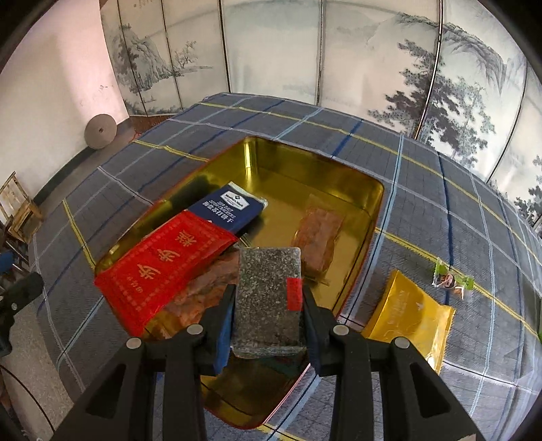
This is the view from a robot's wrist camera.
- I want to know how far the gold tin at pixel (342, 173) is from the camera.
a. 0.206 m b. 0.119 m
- a.
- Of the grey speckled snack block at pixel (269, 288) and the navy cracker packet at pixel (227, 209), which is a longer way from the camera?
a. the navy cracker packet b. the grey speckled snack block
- a.
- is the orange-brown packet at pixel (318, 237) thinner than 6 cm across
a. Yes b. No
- a.
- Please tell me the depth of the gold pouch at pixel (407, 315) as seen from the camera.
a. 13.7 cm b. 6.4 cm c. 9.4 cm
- a.
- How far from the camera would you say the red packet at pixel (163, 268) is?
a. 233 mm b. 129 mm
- b.
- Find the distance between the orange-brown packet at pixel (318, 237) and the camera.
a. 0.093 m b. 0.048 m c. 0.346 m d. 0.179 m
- d.
